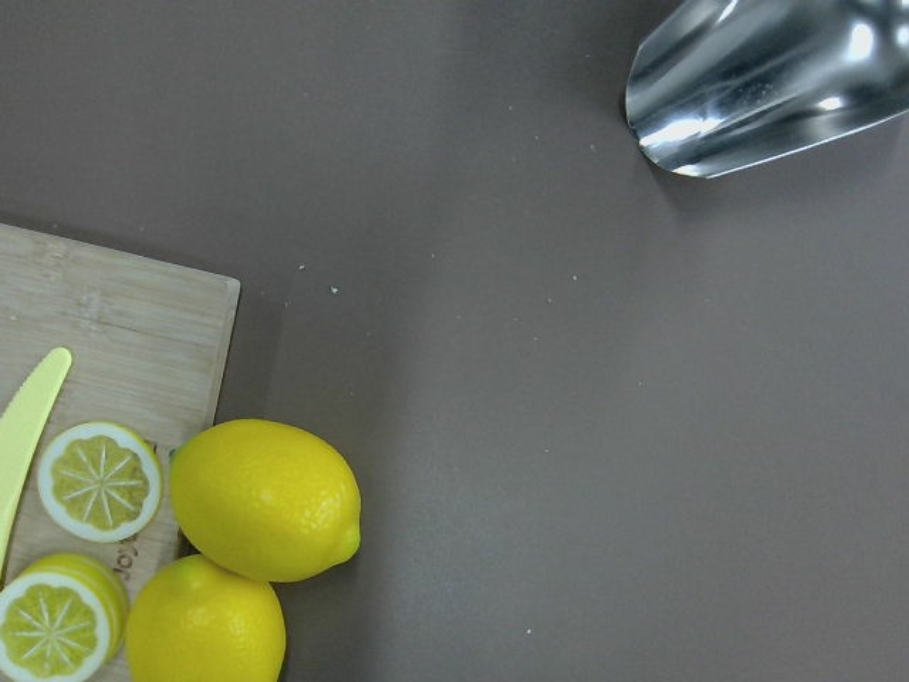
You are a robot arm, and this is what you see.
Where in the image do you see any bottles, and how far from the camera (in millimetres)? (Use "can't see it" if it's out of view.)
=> can't see it
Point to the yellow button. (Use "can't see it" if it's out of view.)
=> can't see it
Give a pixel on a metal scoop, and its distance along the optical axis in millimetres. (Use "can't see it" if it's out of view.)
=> 753,71, 292 millimetres
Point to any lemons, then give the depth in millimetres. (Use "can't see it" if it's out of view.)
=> 263,498, 270 millimetres
